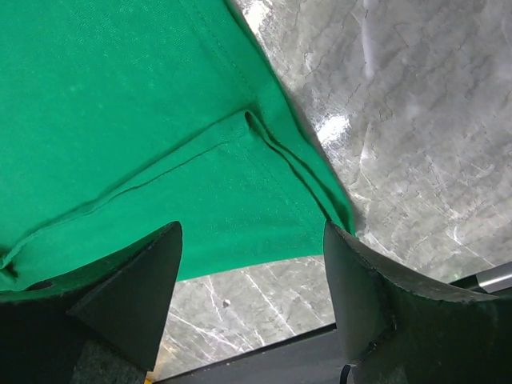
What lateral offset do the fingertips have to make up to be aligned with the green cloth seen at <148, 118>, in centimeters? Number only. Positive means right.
-6.5

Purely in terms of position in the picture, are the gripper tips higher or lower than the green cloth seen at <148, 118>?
lower

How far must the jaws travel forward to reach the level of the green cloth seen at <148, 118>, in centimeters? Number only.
7.5

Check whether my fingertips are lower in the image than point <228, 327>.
no

